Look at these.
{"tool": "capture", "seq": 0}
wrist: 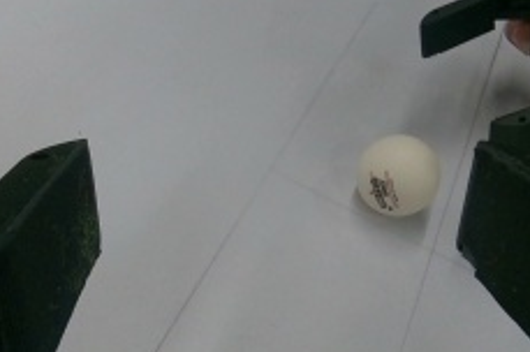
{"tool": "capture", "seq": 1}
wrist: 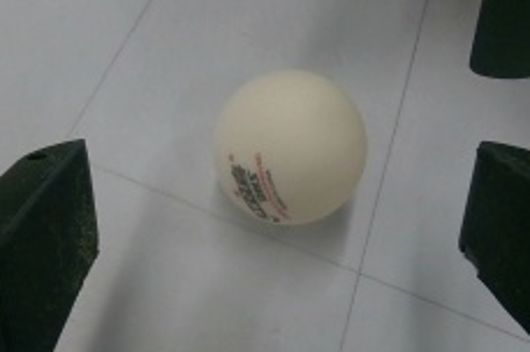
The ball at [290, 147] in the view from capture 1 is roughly 0.037 m across.
